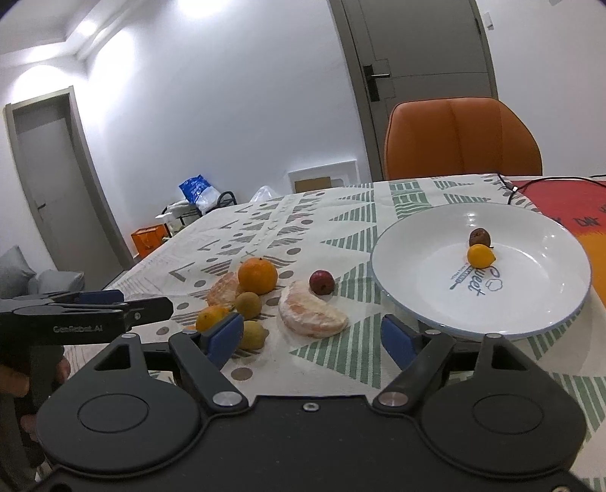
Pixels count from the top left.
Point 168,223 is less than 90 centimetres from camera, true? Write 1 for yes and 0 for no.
0
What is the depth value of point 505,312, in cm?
18.1 centimetres
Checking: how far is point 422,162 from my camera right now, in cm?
67.8 centimetres
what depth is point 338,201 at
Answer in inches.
19.0 inches
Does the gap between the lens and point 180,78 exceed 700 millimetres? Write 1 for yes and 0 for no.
1
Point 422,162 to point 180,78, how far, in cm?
186.9 centimetres
